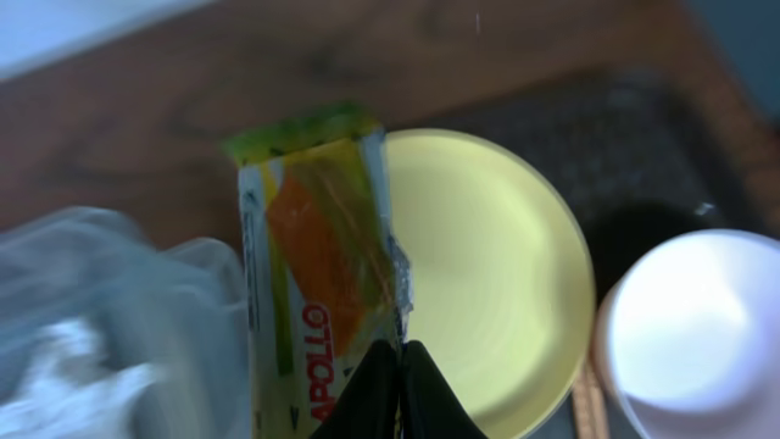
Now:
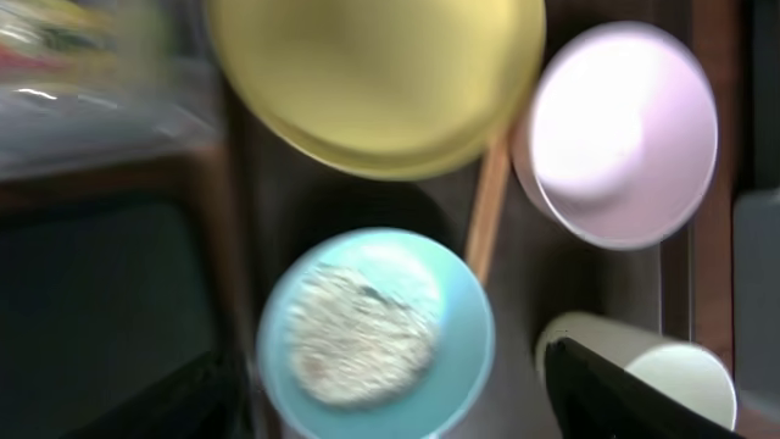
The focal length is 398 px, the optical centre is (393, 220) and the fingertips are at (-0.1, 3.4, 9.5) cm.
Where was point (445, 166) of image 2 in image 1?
[539, 423]
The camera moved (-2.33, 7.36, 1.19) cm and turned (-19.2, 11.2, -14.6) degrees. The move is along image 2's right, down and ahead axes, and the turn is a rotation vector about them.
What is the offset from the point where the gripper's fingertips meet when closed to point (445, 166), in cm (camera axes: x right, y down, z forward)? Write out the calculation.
In image 1: (539, 423)
Lens distortion: small
With the camera's turn undone = (539, 423) rotated by (19.2, -11.2, 14.6) degrees = (413, 287)
Parallax in y = 287 − 166 = 121 px
Pixels from centre = 287 − 220 = 67 px
Depth = (focal length × move down − pixels from centre × move ahead) / parallax = (398 × 7.36 − 67 × 1.19) / 121 = (2929.28 − 79.73) / 121 = 2849.55 / 121 = 23.6 cm
Right of the camera = (x − centre x) × depth / focal length = (445 − 393) × 23.6 / 398 = 3.1 cm
Down from the camera = (y − centre y) × depth / focal length = (166 − 220) × 23.6 / 398 = -3.2 cm
Offset = (right, down, depth) − fingertips = (3.1, -3.2, 23.6) − (-0.1, 3.4, 9.5) = (3.2, -6.6, 14.1) cm
Is that point where the fingertips would close? no
